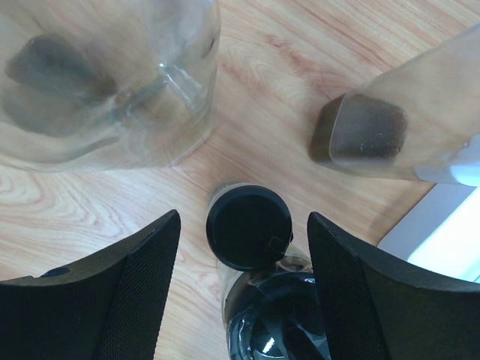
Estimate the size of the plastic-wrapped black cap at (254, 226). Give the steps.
Real size ≈ 4.1 cm
Endpoints: (207, 233), (291, 222)
Size in pixels = √((291 − 207)² + (233 − 222)²) = 85 px
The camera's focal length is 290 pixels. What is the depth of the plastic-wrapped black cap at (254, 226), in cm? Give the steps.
Distance from the camera = focal length × real size / size in pixels = 290 × 4.1 / 85 = 14.0 cm
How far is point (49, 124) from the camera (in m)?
0.216
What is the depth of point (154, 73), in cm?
22.4
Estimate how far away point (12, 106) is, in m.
0.213
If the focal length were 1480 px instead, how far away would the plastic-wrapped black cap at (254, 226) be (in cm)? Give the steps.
Distance from the camera = focal length × real size / size in pixels = 1480 × 4.1 / 85 = 71.4 cm
